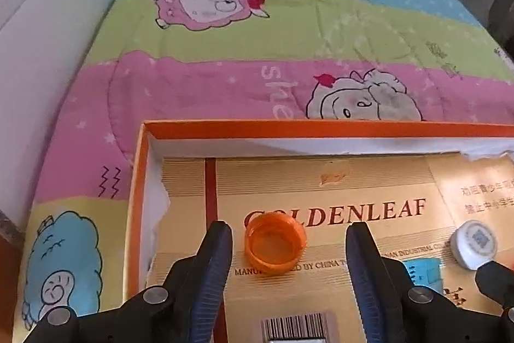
Grasp planning: width of the orange cap seen at x=274, y=243 (cm)?
Roughly 3.0 centimeters
From this vantage point, how far off is the orange cap seen at x=274, y=243 (cm)?
Roughly 16.4 centimeters
How far into the scene is the shallow orange-rimmed cardboard tray seen at x=414, y=179, counting from the camera (cm)?
Roughly 21.6 centimeters
I'm wondering how far the shallow orange-rimmed cardboard tray seen at x=414, y=179 is from the orange cap seen at x=274, y=243. In cm, please.
Roughly 10.7 centimeters
